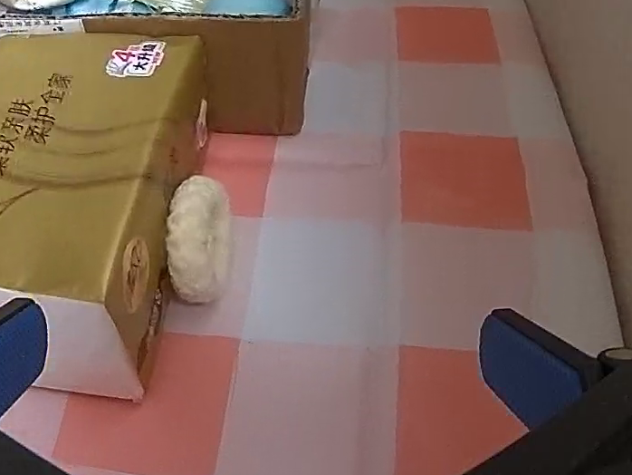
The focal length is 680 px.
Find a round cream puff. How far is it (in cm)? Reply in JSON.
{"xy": [199, 226], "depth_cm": 22.6}
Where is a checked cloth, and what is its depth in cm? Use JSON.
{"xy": [457, 158], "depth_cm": 29.2}
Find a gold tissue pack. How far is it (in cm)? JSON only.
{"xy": [45, 167], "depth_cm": 21.2}
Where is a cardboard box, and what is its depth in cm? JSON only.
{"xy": [263, 67], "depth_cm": 28.2}
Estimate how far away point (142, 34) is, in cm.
27.0
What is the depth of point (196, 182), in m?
0.239
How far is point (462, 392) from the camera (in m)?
0.209
